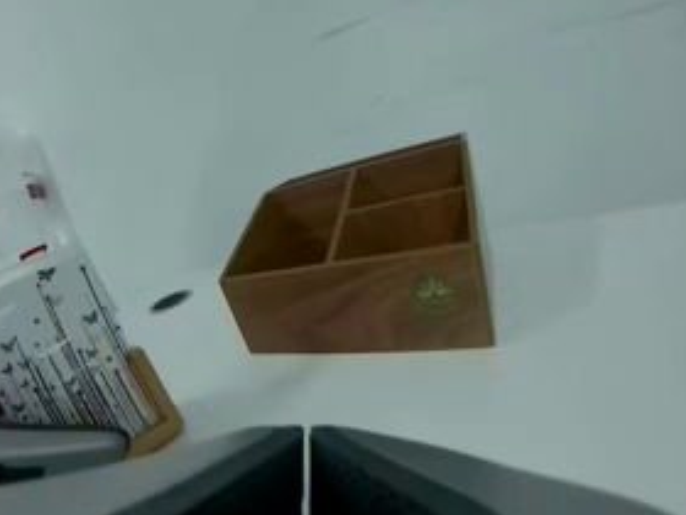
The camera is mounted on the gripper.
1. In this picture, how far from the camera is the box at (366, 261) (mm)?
230
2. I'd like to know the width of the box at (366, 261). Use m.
0.194
